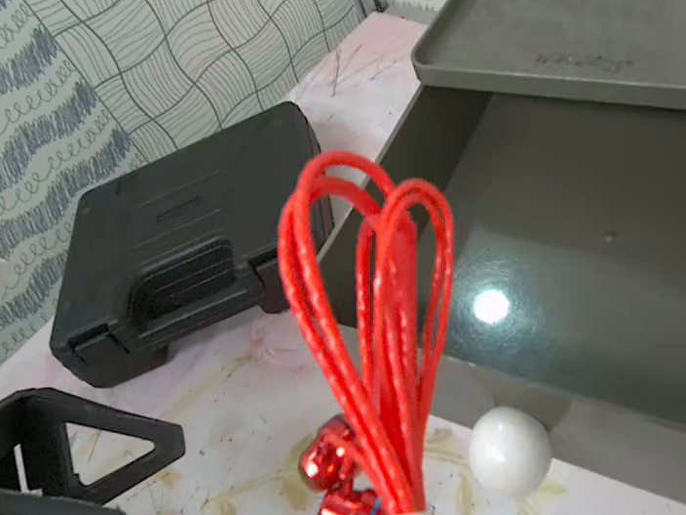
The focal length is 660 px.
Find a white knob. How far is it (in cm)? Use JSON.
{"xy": [512, 455], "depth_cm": 21.8}
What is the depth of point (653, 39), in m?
0.278
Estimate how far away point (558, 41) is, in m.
0.299
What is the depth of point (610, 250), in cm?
29.2
